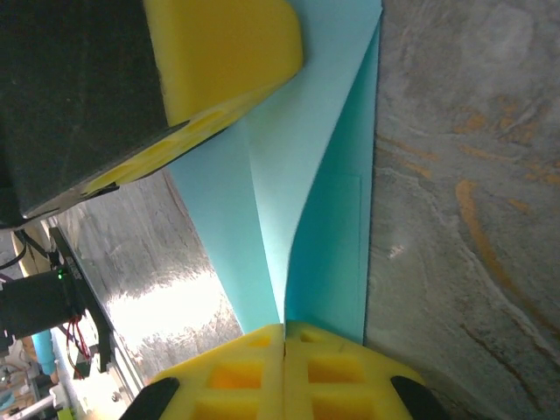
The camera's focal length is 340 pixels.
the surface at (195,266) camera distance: 15.7 centimetres.
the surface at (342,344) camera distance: 7.7 centimetres.
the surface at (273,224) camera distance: 10.6 centimetres.
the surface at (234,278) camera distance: 13.3 centimetres.
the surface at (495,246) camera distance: 6.3 centimetres.
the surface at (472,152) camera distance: 6.3 centimetres.
